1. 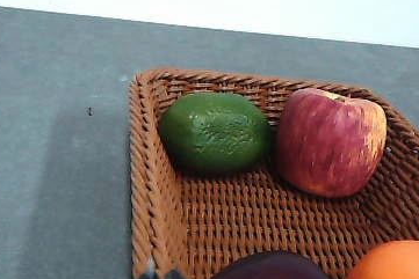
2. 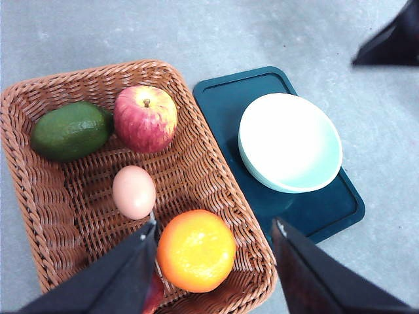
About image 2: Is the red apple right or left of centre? left
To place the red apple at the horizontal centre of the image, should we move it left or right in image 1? left
